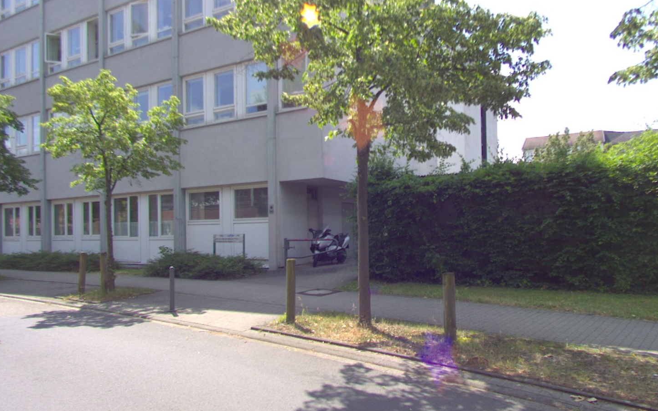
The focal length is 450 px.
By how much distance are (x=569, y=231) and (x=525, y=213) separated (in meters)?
1.03

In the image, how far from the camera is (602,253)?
10100 mm

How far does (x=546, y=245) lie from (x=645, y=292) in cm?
207

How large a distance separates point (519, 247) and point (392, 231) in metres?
3.02

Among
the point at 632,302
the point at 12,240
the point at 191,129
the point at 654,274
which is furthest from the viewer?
the point at 12,240

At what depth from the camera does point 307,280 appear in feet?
39.7

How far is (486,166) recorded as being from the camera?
1029 centimetres

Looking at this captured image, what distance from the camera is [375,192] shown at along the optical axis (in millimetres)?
11387

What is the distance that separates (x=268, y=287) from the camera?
36.3 ft

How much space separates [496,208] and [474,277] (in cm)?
169

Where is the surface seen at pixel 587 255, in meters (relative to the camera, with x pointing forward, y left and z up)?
(9.15, -5.34, -1.01)

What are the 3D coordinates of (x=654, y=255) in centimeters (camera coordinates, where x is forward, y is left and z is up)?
(849, -626, -93)

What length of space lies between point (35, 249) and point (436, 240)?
20.8 metres

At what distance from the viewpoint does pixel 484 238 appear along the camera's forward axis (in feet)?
33.7

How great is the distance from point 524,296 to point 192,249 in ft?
42.6

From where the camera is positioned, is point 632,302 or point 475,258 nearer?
point 632,302

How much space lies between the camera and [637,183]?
8.76 meters

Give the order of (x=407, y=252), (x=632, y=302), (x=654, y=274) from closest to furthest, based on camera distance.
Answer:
(x=632, y=302) < (x=654, y=274) < (x=407, y=252)

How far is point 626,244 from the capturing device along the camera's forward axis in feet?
29.3

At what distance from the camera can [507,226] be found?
9.87 m

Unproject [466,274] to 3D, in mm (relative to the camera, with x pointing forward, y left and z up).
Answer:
(10886, -3347, -1621)

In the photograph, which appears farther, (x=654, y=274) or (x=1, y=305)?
(x=1, y=305)

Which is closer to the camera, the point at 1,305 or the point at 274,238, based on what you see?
the point at 1,305
